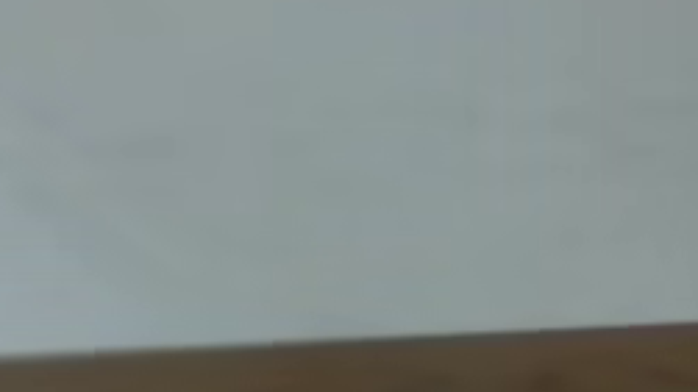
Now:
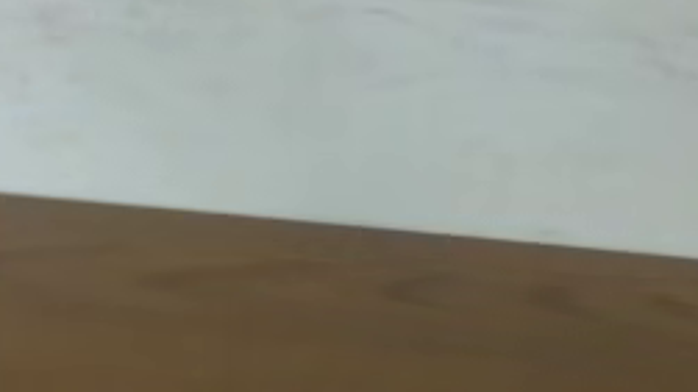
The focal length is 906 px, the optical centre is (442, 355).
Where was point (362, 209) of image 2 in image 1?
[352, 323]
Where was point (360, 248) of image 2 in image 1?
[354, 362]
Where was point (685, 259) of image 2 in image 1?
[672, 326]
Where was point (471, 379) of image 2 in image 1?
out of view
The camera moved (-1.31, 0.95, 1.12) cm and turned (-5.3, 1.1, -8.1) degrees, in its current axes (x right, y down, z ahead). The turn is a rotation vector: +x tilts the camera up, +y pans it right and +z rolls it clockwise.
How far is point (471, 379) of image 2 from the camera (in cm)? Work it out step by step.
In image 1: out of view, so can't triangulate
Estimated depth ≈ 46.4 cm
